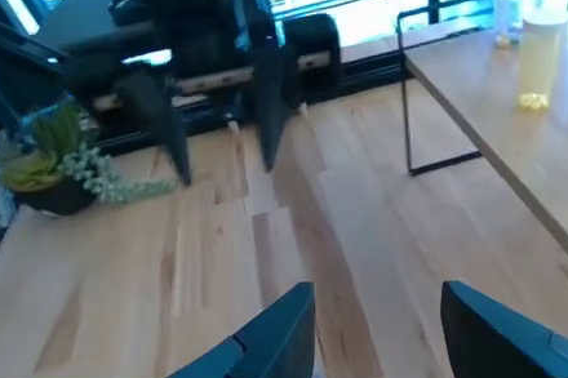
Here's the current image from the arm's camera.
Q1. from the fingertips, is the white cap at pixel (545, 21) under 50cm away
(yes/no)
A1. Yes.

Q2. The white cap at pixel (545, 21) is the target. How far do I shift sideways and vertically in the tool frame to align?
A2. Right by 10.9cm / up by 8.3cm.

